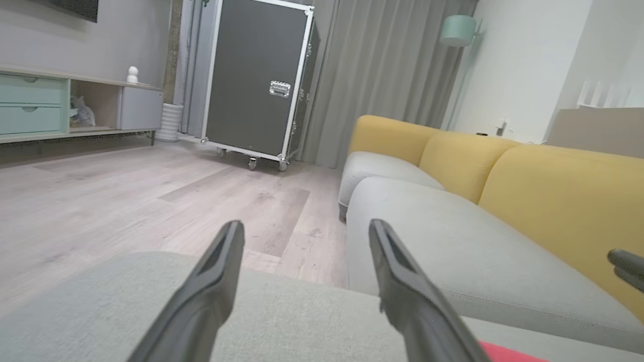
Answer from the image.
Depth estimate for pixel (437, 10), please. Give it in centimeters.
Close to 347 centimeters.

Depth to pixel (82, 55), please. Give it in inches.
Approximately 87 inches.

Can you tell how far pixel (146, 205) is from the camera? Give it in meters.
Pixel (146, 205) sits about 1.47 meters away.

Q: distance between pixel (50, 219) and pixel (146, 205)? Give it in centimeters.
Approximately 39 centimeters.

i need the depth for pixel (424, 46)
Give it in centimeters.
Maybe 352 centimeters.

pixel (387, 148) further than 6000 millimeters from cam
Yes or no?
no

